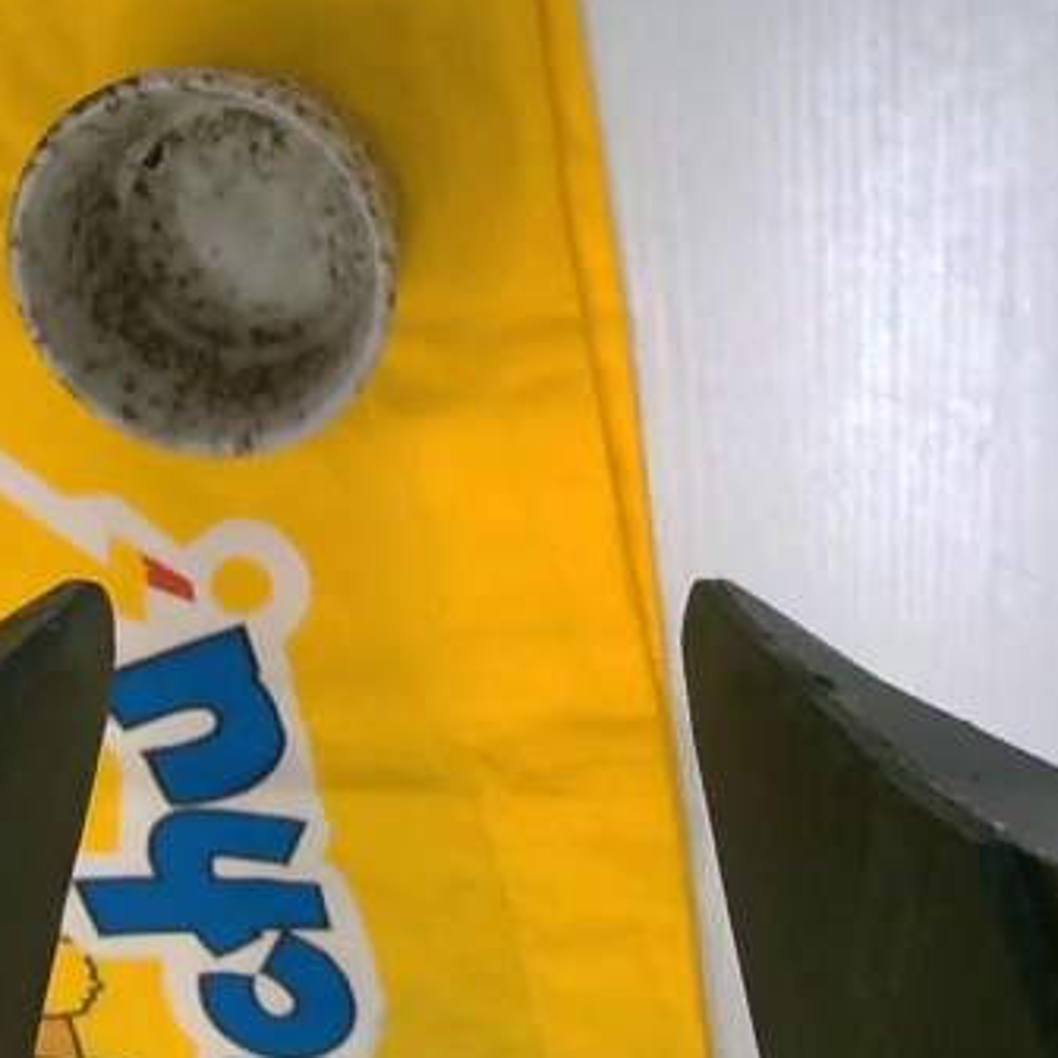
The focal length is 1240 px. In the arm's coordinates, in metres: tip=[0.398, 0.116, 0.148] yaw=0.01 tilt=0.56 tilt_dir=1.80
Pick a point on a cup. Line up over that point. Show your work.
Cup: at (199, 262)
Spot straight below the gripper: (479, 347)
Offset right in the picture ≈ -0.059 m
Offset up in the picture ≈ 0.018 m
Picture right, in the arm's axes = (cos(yaw), sin(yaw)) = (cos(0.01), sin(0.01)) = (1.000, 0.010)
Picture up, in the arm's axes = (-sin(yaw), cos(yaw)) = (-0.010, 1.000)
Move = offset right × picture right + offset up × picture up = -0.059 × (1.000, 0.010) + 0.018 × (-0.010, 1.000) = (-0.059, 0.017) m
New position = tip + move = (0.398, 0.116) + (-0.059, 0.017) = (0.339, 0.133) m
Distance to move = √((-0.059)² + 0.017²) = 0.061 m
Lined up already (within 0.02 m)? 0.061 ≥ 0.02, so no
